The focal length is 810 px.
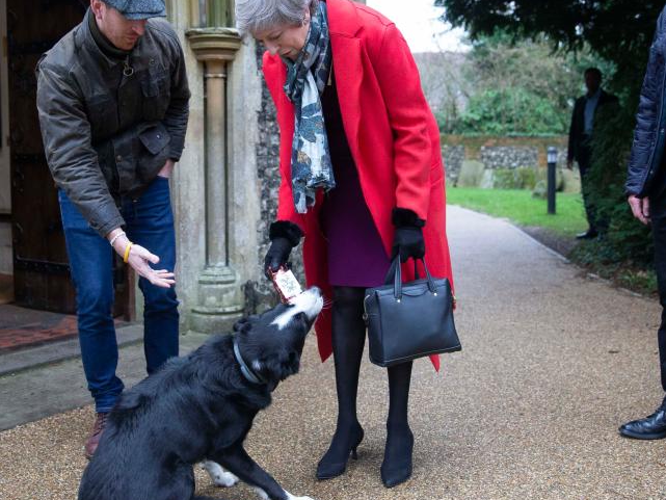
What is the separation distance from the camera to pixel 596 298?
663 cm

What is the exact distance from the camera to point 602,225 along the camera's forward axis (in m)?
8.99

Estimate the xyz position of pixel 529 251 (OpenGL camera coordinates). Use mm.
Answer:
(2325, -10, -9572)

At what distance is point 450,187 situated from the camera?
24115mm

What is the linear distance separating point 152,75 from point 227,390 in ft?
4.18

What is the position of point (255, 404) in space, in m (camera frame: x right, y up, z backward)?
(-0.25, -0.49, -2.58)

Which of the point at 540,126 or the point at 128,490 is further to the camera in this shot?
the point at 540,126

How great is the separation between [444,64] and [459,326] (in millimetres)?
28490

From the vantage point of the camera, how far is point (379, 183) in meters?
2.92

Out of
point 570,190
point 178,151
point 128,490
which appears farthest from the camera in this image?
point 570,190

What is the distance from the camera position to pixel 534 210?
49.3 ft

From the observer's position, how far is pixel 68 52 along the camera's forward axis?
2.91 m

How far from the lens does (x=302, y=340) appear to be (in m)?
2.65

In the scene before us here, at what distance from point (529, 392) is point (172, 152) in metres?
2.16

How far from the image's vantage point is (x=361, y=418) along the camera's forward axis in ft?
12.2

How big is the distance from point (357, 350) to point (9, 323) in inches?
133

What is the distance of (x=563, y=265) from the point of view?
27.8 ft

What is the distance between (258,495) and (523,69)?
26640mm

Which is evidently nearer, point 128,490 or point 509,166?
point 128,490

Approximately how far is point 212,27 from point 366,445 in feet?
9.84

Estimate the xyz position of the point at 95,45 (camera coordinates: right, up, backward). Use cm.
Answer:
(-86, 74, -291)

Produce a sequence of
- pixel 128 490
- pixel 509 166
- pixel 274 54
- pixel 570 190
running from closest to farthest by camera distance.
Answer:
pixel 128 490 < pixel 274 54 < pixel 570 190 < pixel 509 166

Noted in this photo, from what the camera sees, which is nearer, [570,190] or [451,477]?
[451,477]
